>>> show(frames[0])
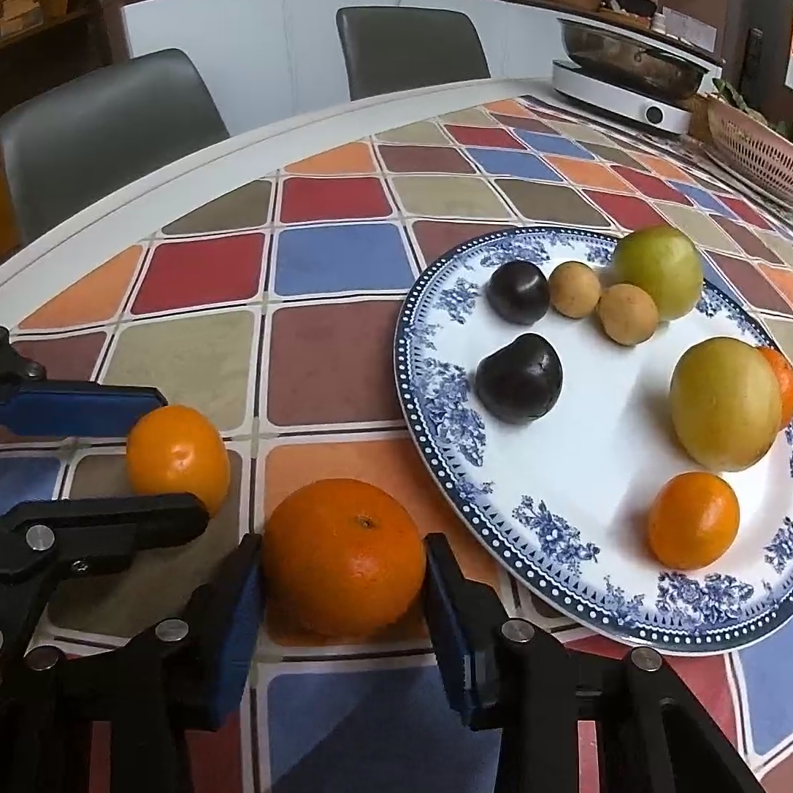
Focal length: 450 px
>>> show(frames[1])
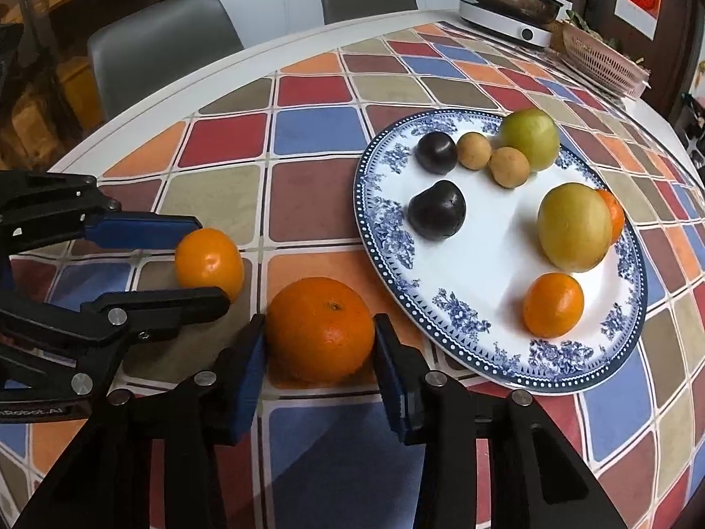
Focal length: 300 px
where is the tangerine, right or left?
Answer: Left.
